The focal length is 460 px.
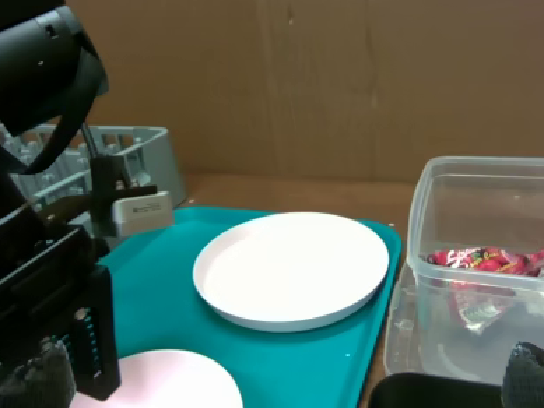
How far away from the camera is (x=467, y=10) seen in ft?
1.634

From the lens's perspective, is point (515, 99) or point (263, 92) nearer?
point (515, 99)

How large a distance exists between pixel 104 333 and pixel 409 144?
0.464 metres

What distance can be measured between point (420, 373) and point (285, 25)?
1.536 ft

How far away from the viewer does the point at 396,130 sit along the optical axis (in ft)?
1.947

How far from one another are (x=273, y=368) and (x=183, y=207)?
29.1 centimetres

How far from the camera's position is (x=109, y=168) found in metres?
0.281

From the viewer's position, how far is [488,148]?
0.558 m

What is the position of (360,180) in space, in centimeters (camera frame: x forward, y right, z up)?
(64.3, 12.6, 3.3)

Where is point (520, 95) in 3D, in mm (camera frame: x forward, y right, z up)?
(516, 291, 127)

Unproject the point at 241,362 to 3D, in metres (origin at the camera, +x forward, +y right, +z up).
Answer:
(0.351, -0.023, -0.122)

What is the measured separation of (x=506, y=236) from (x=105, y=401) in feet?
1.187

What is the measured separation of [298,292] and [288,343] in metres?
0.057

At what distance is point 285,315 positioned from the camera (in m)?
0.382

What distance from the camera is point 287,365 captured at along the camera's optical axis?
13.47 inches

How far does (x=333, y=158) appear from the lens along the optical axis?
2.124 feet

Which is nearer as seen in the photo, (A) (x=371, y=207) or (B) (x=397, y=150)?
(A) (x=371, y=207)

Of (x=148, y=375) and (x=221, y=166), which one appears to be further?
(x=221, y=166)

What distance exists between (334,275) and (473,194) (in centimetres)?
14.6

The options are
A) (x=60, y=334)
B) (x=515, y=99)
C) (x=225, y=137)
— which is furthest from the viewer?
(x=225, y=137)

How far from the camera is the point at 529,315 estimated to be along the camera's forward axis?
24.8 centimetres

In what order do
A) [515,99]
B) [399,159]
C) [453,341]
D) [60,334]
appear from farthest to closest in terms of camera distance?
[399,159]
[515,99]
[453,341]
[60,334]

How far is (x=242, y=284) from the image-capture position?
431 millimetres
